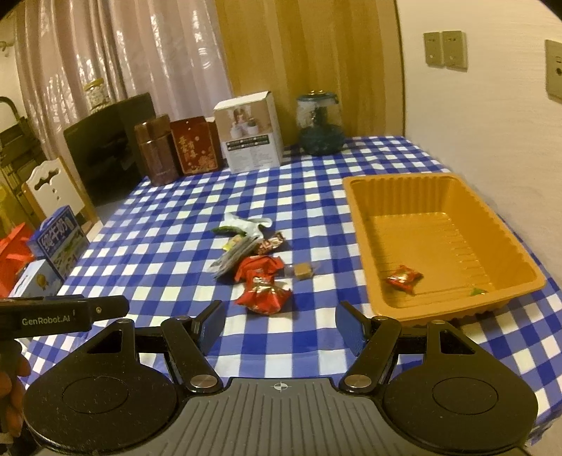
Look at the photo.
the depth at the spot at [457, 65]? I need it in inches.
14.0 inches
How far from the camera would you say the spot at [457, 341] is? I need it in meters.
0.069 meters
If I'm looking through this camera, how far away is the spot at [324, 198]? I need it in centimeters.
49.8 centimeters
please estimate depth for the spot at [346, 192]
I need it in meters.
0.373 meters
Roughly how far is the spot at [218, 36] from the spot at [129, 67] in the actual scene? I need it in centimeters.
60.8 centimeters
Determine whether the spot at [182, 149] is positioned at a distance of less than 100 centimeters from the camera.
yes
